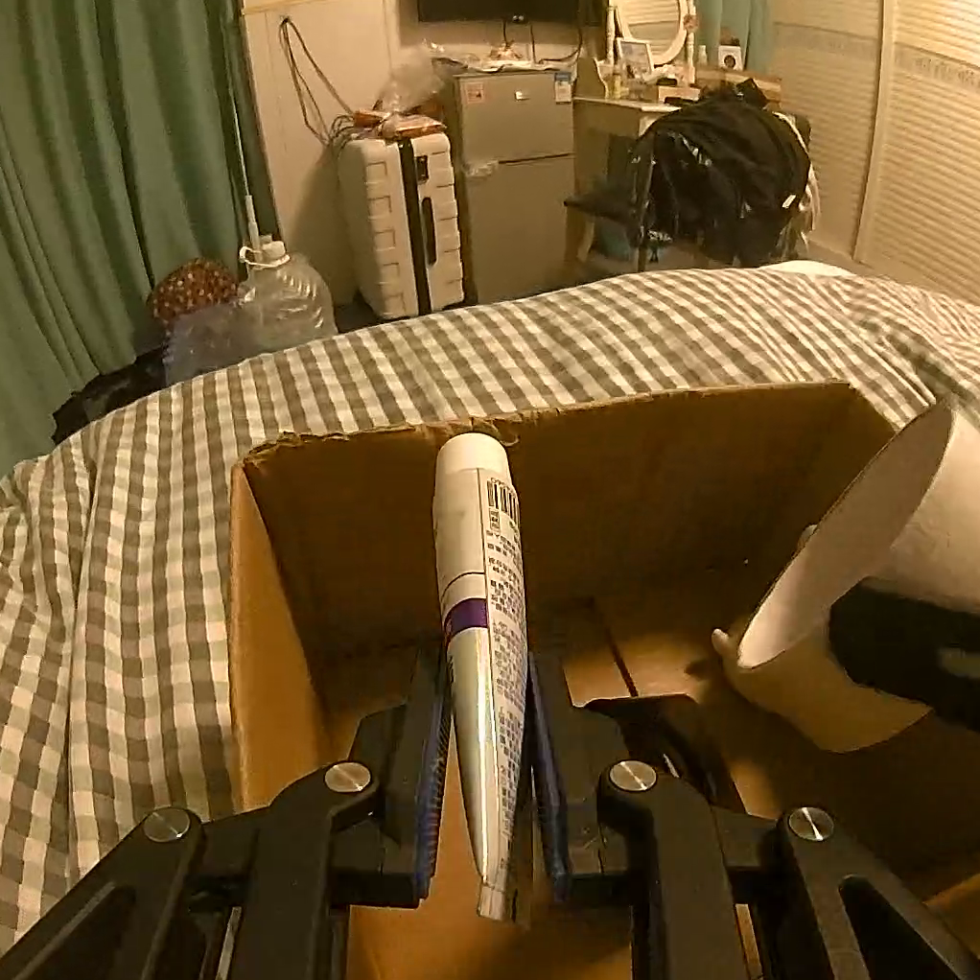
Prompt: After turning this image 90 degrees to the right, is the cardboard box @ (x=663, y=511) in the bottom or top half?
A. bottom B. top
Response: A

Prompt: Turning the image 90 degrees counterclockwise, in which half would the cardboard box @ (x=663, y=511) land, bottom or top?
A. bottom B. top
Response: B

